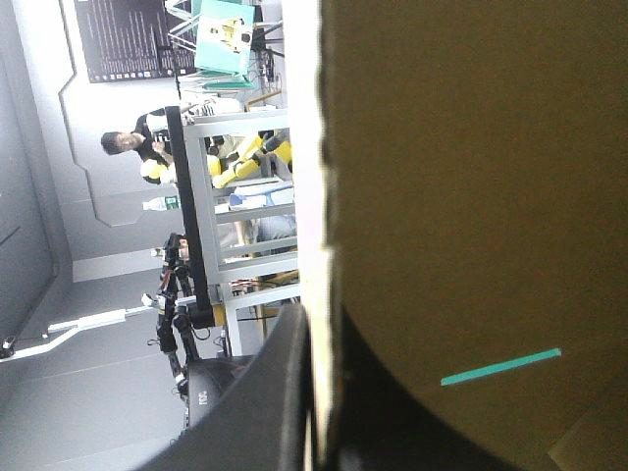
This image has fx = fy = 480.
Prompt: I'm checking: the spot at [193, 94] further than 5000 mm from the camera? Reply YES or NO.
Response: NO

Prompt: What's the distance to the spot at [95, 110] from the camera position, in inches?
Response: About 186.8 in

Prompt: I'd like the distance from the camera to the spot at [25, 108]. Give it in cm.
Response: About 457.5 cm

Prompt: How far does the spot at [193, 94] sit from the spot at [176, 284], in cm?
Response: About 191.4 cm

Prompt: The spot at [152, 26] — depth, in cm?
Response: About 453.8 cm

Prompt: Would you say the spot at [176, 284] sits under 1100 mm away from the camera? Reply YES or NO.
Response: NO

